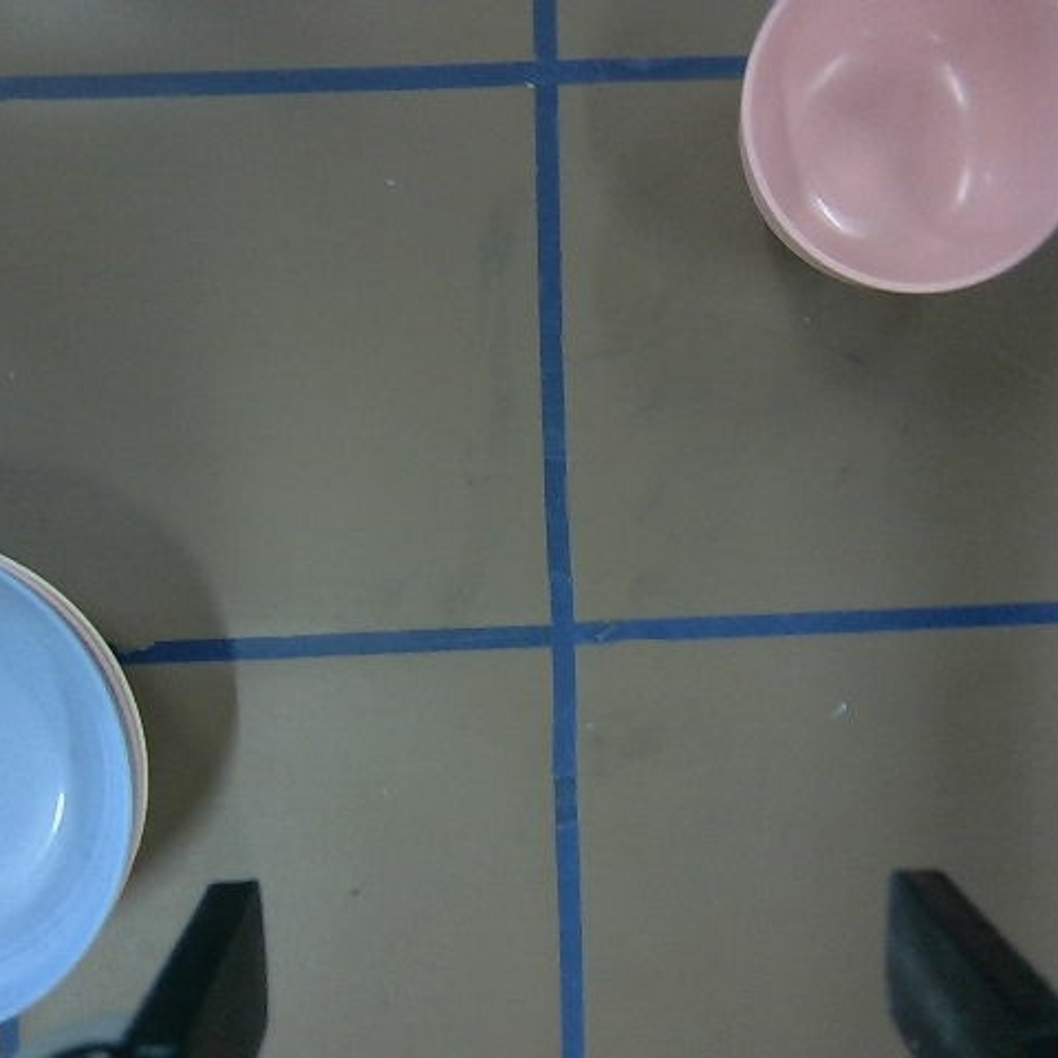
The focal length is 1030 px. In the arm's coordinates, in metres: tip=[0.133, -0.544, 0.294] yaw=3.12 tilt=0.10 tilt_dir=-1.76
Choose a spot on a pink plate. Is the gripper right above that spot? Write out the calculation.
Pink plate: at (918, 133)
Going straight down, the gripper lands at: (512, 650)
Error right in the picture ~ 0.176 m
Error up in the picture ~ 0.221 m
Picture right, in the arm's axes = (cos(yaw), sin(yaw)) = (cos(3.12), sin(3.12)) = (-1.000, 0.022)
Picture up, in the arm's axes = (-sin(yaw), cos(yaw)) = (-0.022, -1.000)
Move = error right * picture right + error up * picture up = 0.176 * (-1.000, 0.022) + 0.221 * (-0.022, -1.000) = (-0.181, -0.217) m
Goal = tip + move = (0.133, -0.544) + (-0.181, -0.217) = (-0.048, -0.761) m
Distance to move = sqrt((-0.181)**2 + (-0.217)**2) = 0.283 m
Lined up (within 0.02 m)? 0.283 >= 0.02, so no
